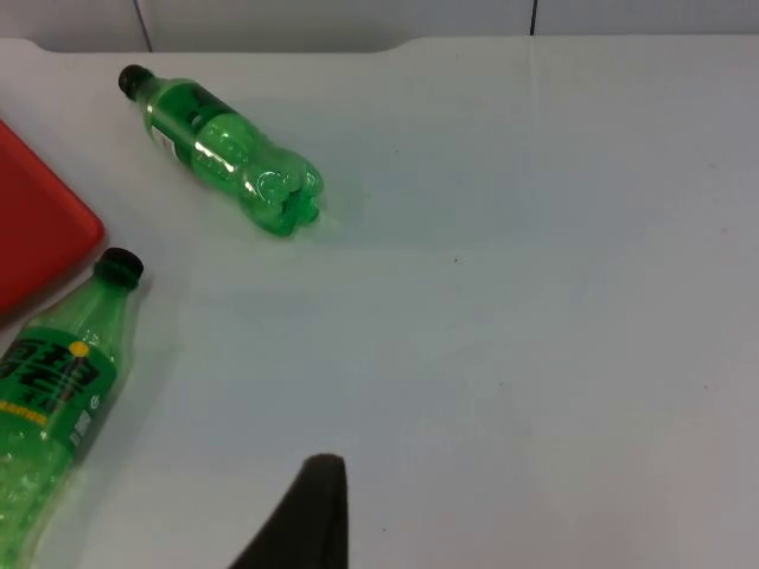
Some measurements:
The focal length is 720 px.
Q1. A point further along the ray from the green bottle located at (275, 184) past the black cap located at (120, 267) lies on which side of the black cap located at (120, 267), right or left?
A) right
B) left
A1. B

Q2. Would it be a mistake to say the green bottle located at (275, 184) is smaller than the black cap located at (120, 267)?
A) yes
B) no
A2. A

Q3. Would the gripper need to open less wide for the black cap located at (120, 267) than for the green bottle located at (275, 184)?
A) yes
B) no
A3. A

Q4. From the camera's view, to catch the black cap located at (120, 267) before it topples sideways into the green bottle located at (275, 184), put the support on its right or left side?
A) right
B) left
A4. A

